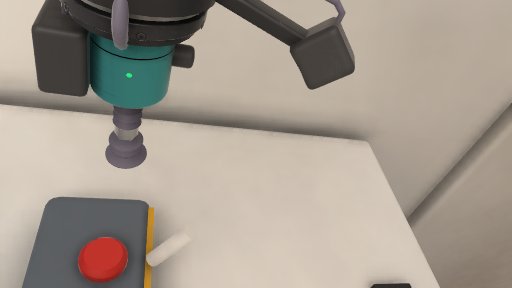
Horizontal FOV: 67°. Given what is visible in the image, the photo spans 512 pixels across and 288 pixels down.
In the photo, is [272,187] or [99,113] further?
[99,113]

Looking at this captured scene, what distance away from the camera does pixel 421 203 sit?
779 millimetres

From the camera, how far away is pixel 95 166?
42.1cm

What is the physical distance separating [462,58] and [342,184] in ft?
0.792

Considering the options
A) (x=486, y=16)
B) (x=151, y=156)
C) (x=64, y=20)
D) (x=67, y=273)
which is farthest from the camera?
(x=486, y=16)

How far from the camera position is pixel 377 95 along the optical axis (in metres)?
0.555

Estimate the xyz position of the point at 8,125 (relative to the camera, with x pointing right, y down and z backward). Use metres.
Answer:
(-0.275, -0.021, -0.430)

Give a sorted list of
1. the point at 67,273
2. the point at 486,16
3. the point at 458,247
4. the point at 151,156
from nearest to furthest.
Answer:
the point at 67,273, the point at 151,156, the point at 486,16, the point at 458,247

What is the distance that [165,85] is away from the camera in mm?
199

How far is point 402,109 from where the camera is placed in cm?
58.2

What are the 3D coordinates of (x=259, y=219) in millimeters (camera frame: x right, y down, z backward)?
(4, 84, -429)

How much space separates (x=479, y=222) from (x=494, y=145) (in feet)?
0.836

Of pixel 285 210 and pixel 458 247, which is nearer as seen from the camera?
pixel 285 210

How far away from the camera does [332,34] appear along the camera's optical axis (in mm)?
168

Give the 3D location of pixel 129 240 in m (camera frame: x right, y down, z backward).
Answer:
(-0.105, 0.080, -0.322)

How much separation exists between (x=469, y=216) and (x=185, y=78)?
0.648 metres

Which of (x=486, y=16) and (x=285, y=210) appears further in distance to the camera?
(x=486, y=16)

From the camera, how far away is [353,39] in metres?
0.482

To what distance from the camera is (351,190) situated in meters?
0.502

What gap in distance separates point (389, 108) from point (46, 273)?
48.2cm

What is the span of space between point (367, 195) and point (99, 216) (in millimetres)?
328

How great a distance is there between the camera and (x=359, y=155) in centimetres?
55.8

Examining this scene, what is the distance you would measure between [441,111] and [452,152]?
0.384ft
